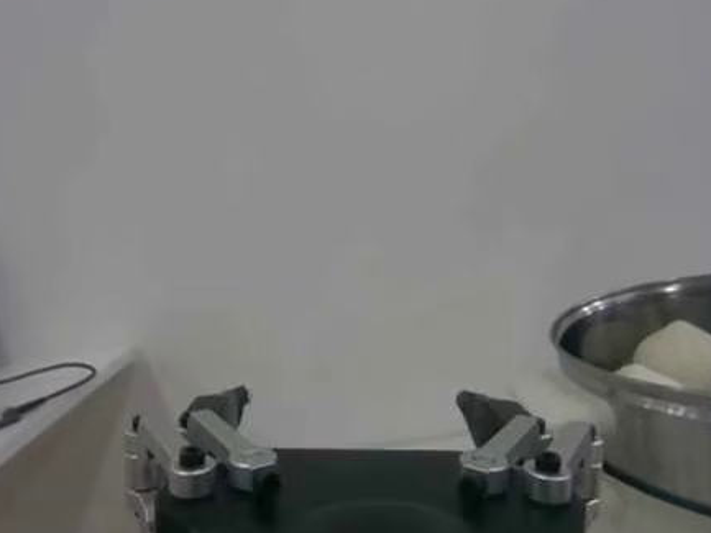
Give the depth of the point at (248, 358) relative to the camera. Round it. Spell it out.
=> Seventy-three centimetres.
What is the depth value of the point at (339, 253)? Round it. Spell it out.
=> Seventy-two centimetres.
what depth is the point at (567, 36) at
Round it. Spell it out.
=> Sixty-nine centimetres.
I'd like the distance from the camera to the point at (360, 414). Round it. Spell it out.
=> Seventy-three centimetres.
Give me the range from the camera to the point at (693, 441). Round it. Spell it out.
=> Thirty-one centimetres.
